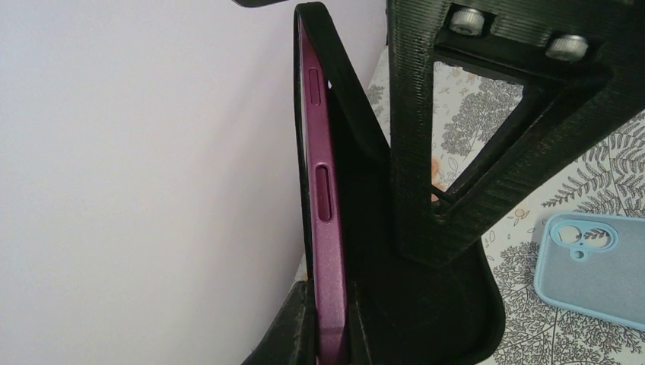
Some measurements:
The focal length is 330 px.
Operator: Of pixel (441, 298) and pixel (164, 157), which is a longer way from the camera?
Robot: pixel (164, 157)
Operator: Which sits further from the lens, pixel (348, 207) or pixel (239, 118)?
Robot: pixel (239, 118)
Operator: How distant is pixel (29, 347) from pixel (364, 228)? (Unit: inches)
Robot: 12.6
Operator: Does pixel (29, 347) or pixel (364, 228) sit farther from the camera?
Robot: pixel (29, 347)
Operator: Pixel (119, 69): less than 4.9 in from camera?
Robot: No
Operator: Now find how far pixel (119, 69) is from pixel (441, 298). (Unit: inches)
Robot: 13.4
